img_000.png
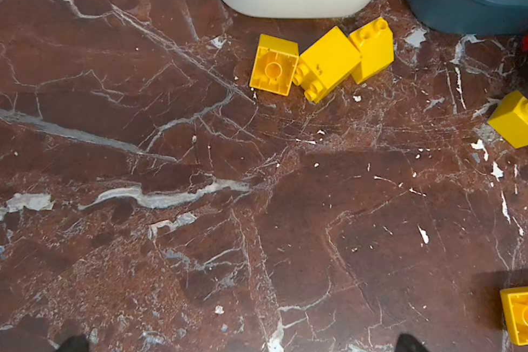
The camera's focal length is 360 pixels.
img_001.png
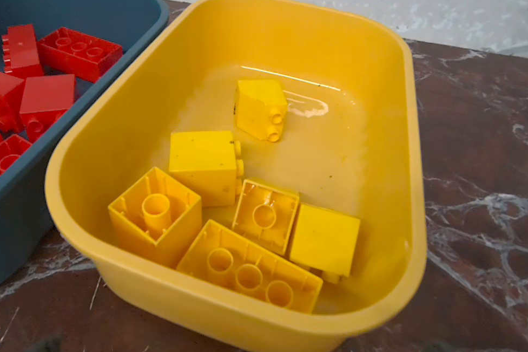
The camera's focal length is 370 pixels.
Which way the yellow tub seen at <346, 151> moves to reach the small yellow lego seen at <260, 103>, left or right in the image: left.
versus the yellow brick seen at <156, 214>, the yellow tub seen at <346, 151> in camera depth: farther
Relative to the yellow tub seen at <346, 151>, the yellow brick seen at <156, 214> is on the left in the image.
